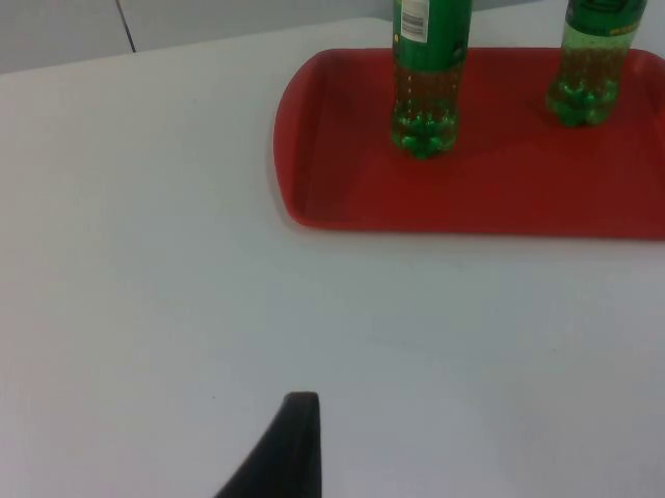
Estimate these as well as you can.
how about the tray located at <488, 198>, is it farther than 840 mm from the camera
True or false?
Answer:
false
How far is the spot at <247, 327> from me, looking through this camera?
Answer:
472 mm
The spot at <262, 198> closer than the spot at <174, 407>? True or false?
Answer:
false
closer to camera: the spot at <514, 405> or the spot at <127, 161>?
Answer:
the spot at <514, 405>
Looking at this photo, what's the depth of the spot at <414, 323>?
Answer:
468 mm
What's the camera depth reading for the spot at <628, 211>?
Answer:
525 mm
